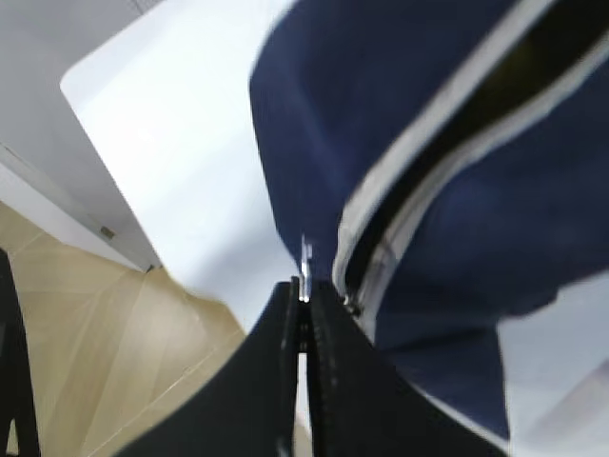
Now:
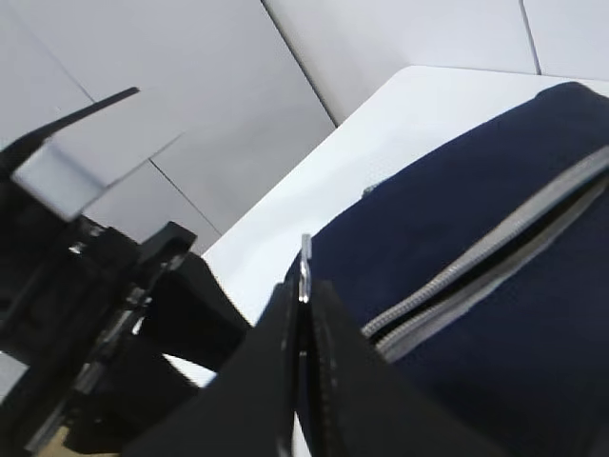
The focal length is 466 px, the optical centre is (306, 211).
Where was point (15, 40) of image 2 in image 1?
out of view
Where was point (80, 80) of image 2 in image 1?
out of view
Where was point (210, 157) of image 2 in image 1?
out of view
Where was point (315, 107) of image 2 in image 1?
out of view
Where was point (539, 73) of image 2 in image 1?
out of view
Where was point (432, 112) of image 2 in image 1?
out of view
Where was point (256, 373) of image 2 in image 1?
on the gripper
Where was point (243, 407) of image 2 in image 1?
on the gripper
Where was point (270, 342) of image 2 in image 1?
on the gripper
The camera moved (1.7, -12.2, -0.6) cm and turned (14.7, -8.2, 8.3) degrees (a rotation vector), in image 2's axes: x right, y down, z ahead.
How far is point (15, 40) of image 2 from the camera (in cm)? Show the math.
In image 1: out of view, so can't triangulate
Depth ≈ 89.8 cm
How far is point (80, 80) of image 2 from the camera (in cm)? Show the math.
In image 1: out of view, so can't triangulate
Depth ≈ 98.7 cm
